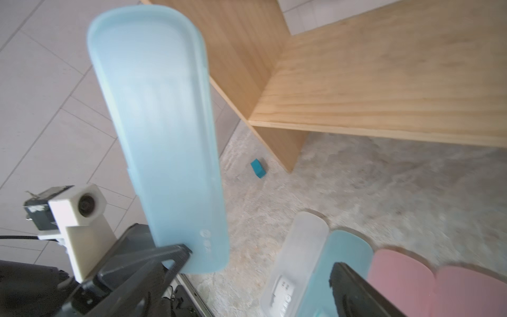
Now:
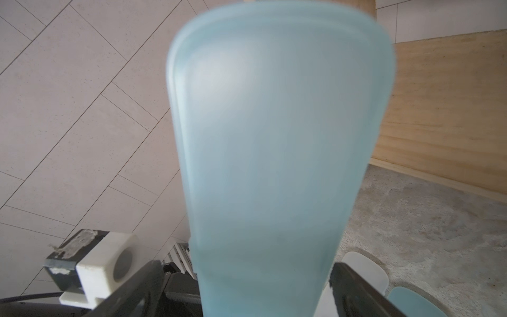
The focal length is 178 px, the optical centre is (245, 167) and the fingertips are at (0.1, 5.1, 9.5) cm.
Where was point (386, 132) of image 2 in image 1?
[293, 101]
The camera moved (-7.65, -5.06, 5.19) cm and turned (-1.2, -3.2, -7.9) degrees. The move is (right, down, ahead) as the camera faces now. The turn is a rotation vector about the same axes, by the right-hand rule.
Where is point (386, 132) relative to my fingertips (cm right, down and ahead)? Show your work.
Same point in image 1: (293, 101)
Lens distortion: small
With the camera's turn undone = (293, 101) rotated by (1.2, 3.2, 7.9) degrees = (313, 104)
Shift in x = 313 - 386 = -73 px
Pixels from centre = 313 - 245 = 68 px
Depth = (focal length * move right - pixels from centre * move ahead) / shift = (178 * (-7.65) - 68 * 5.19) / (-73) = (-1361.7 - 352.92) / (-73) = -1714.62 / (-73) = 23.5 cm
Right of the camera: about 18.7 cm
Down from the camera: about -4.4 cm
From the fingertips = (right, down, depth) - fingertips = (18.7, -4.4, 23.5) - (0.1, 5.1, 9.5) = (18.6, -9.5, 14.0) cm
Between the fingers? no
